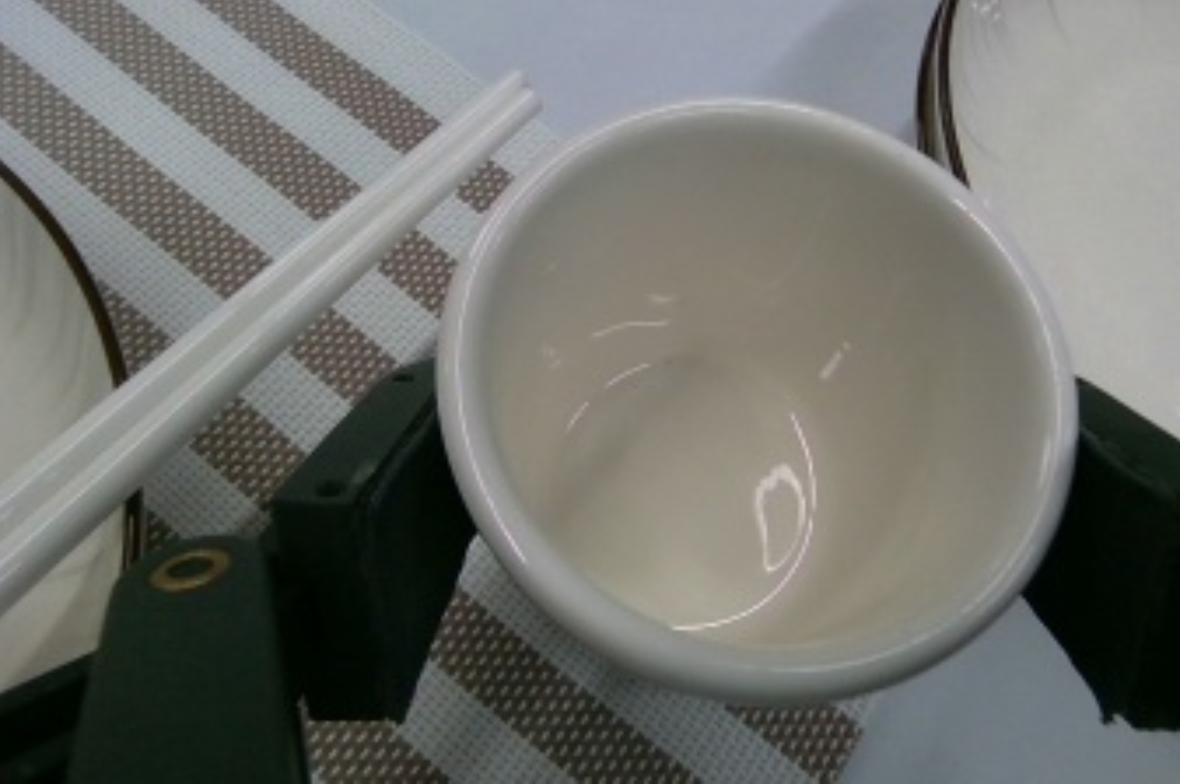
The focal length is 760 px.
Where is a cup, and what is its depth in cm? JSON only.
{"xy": [758, 379], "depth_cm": 11.5}
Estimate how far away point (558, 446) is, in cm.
11.0
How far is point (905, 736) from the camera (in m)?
0.129
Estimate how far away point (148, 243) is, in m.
0.142
